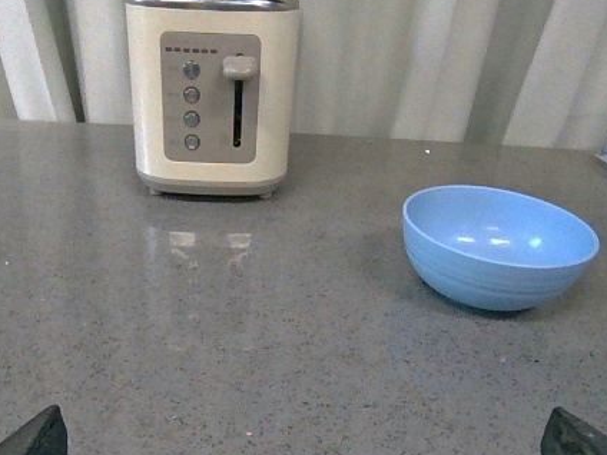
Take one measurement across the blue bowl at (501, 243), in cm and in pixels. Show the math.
Real size ~ 11.6 cm
Edges: (404, 238), (590, 261)
Size in the image = sqrt((590 - 404)**2 + (261 - 238)**2) = 187 px
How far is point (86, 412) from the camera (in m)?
0.306
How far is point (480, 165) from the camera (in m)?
0.705
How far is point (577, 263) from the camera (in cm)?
35.7
